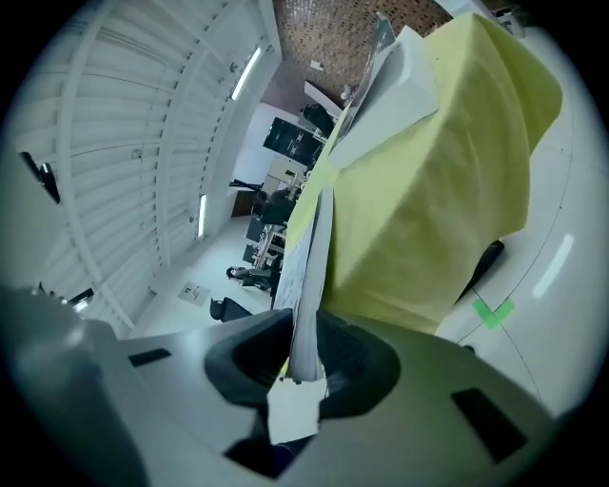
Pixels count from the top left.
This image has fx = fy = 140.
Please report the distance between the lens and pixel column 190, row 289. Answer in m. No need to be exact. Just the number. 3.1
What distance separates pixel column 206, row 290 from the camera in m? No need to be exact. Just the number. 3.3
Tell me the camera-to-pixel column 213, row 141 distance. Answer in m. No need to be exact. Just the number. 3.0
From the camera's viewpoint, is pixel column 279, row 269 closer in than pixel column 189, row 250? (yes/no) Yes.
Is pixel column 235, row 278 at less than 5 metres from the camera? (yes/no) Yes.
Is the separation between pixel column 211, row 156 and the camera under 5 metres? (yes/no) Yes.
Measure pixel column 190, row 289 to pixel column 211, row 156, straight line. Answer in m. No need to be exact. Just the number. 3.6
